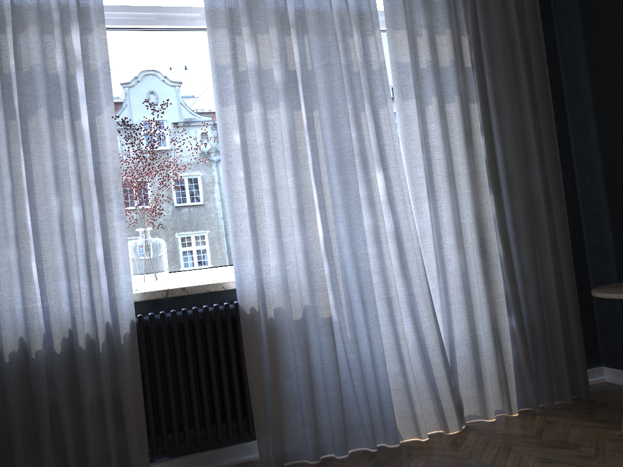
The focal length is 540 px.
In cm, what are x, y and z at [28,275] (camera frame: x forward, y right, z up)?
(211, -111, -13)

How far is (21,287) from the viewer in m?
2.13

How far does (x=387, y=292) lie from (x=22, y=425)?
161cm

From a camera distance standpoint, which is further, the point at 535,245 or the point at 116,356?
the point at 535,245

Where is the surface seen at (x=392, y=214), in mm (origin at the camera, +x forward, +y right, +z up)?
(2547, 381, 128)

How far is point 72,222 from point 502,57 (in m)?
2.24

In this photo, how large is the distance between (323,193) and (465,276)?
0.83 metres

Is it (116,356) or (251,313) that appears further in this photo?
(251,313)

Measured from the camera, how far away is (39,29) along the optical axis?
2.23m

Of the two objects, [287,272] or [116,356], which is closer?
[116,356]

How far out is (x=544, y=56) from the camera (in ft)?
9.70

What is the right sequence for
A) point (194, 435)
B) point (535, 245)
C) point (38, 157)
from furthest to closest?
point (535, 245) → point (194, 435) → point (38, 157)

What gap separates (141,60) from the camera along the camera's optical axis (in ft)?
8.91

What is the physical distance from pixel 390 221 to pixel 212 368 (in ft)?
3.49

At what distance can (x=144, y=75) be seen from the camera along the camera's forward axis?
2.71 metres

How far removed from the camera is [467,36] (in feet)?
9.22

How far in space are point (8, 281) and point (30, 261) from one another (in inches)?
4.5

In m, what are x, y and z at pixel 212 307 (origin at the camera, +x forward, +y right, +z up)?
(2.42, -0.44, -0.30)

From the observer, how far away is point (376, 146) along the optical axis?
2603 mm

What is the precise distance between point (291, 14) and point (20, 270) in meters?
1.63

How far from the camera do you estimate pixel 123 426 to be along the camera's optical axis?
2232 mm

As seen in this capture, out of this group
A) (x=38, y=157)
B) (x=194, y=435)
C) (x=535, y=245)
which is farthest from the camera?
(x=535, y=245)

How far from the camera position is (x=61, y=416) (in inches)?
83.1
